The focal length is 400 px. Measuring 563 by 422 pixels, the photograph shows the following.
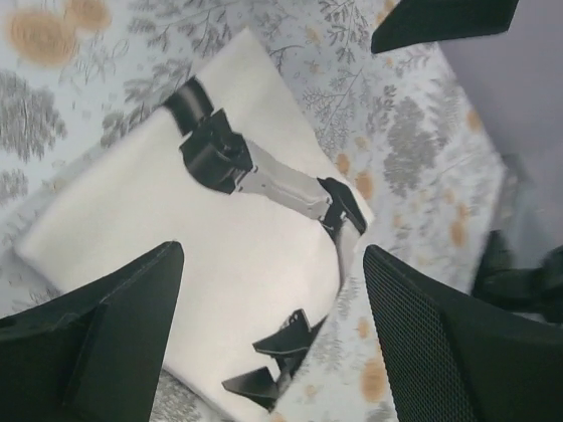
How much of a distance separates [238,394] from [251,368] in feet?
0.06

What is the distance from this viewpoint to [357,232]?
0.40 meters

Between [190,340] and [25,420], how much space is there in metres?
0.21

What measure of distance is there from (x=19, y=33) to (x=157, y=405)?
261 mm

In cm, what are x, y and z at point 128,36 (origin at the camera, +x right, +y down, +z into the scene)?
(-11.7, -13.3, 29.3)

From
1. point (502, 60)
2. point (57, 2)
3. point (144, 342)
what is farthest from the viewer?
point (502, 60)

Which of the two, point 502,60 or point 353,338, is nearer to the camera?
point 353,338

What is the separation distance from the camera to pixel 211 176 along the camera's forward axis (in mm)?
297

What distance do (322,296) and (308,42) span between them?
0.27 metres

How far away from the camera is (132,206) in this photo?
255 mm

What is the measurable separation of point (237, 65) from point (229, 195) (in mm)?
109

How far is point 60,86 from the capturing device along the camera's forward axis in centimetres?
25.8

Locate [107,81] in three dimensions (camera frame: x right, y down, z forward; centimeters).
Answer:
(-12.6, -9.3, 27.8)

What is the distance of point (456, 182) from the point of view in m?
0.59

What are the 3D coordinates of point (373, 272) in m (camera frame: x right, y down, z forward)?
(0.031, 0.021, 0.133)

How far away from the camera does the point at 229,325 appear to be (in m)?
0.28

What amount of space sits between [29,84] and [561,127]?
76.1 centimetres

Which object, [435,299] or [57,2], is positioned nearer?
[435,299]

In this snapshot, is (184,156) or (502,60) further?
(502,60)

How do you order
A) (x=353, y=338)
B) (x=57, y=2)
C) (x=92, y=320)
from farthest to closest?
(x=353, y=338)
(x=57, y=2)
(x=92, y=320)

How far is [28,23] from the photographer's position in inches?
9.87

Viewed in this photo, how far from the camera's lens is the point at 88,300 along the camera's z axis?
0.09 meters

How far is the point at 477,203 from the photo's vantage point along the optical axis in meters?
0.62
